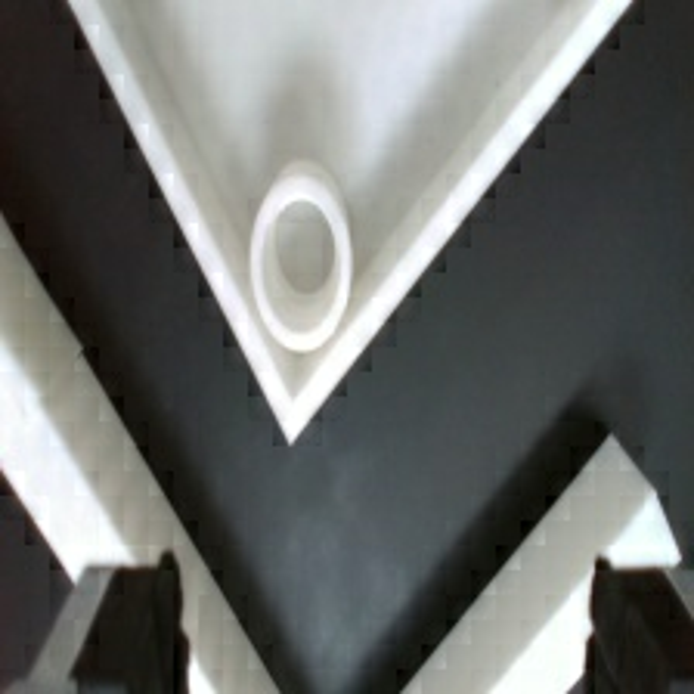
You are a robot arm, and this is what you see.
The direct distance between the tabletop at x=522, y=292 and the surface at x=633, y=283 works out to 4.4cm.
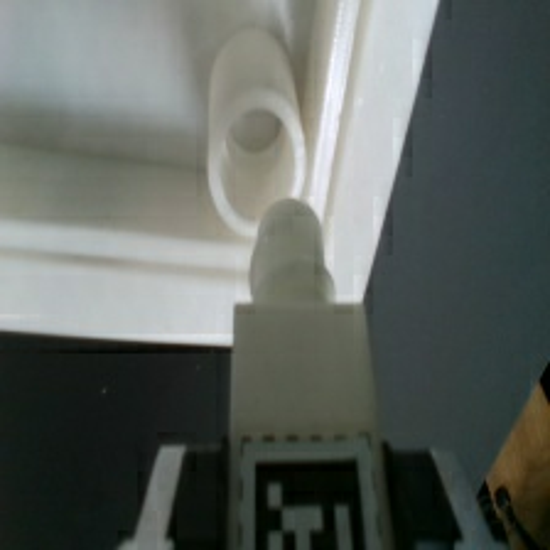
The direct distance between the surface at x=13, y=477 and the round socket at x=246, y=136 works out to 18.1cm.
